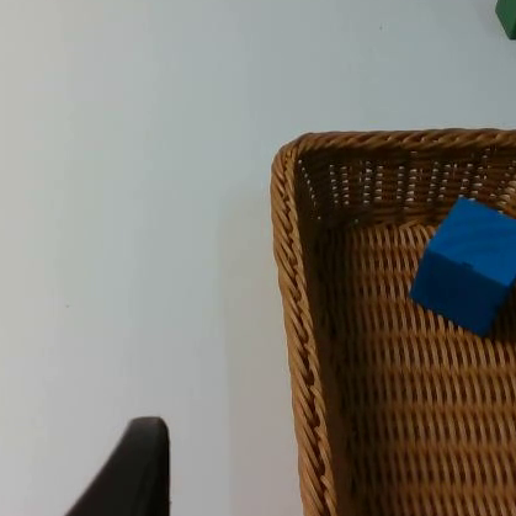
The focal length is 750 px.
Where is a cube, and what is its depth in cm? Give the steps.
Location: (473, 262)
Edges: (445, 317), (498, 210)
Span in the image = √((498 - 445)² + (317 - 210)²) = 119 px
Physical span ≈ 7.2 cm
Distance from the camera = focal length · physical span / span in the image = 750 · 7.2 / 119 = 45.4 cm
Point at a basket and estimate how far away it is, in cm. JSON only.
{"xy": [294, 301], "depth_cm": 41.5}
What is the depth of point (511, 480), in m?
0.406
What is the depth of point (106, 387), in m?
0.454
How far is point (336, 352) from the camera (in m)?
0.456
